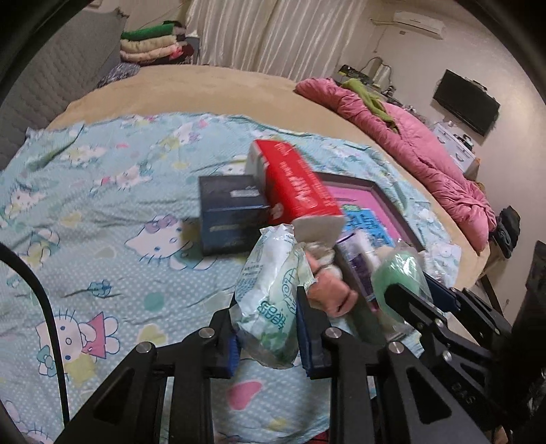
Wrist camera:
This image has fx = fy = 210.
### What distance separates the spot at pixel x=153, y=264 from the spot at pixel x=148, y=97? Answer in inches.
26.1 in

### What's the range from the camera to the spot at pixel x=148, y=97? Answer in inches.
19.9 in

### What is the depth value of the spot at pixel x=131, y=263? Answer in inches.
7.8 in

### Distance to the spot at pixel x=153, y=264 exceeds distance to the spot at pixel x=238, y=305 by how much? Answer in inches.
4.7 in

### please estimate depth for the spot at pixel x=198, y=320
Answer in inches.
7.4 in

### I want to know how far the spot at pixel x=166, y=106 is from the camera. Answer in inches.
18.7 in

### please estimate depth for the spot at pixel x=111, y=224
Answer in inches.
8.6 in

